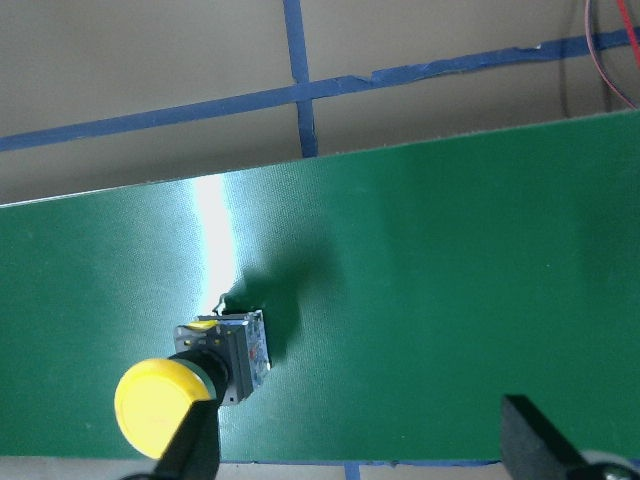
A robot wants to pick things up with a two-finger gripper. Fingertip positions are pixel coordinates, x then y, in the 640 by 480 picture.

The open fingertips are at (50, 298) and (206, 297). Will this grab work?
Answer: No

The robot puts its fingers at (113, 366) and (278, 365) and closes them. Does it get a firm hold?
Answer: Yes

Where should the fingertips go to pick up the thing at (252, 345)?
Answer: [[151, 323], [247, 427]]

